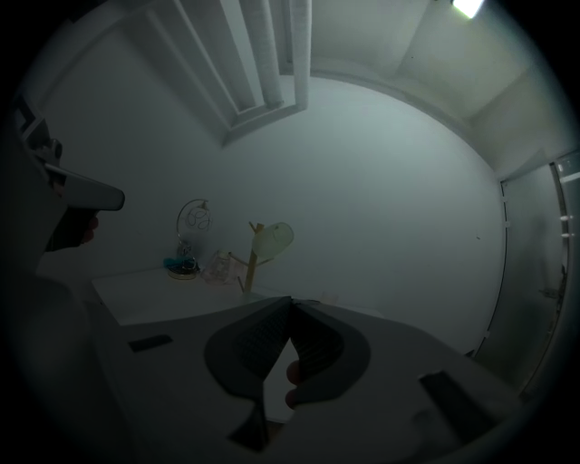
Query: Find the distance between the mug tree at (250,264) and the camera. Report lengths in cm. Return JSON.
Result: {"result_cm": 36.6}
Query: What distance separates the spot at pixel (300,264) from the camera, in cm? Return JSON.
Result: {"result_cm": 73.2}
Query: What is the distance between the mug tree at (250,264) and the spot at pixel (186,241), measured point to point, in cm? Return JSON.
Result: {"result_cm": 58.0}
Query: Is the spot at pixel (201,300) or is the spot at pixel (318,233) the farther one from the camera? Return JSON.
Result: {"result": "spot at pixel (318,233)"}
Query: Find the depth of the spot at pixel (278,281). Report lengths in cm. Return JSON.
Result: {"result_cm": 73.3}
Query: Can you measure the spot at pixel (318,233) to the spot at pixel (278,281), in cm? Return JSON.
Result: {"result_cm": 34.8}
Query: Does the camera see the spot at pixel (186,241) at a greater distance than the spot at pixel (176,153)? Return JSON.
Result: {"result": true}
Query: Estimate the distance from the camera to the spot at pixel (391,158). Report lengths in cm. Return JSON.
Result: {"result_cm": 74.0}
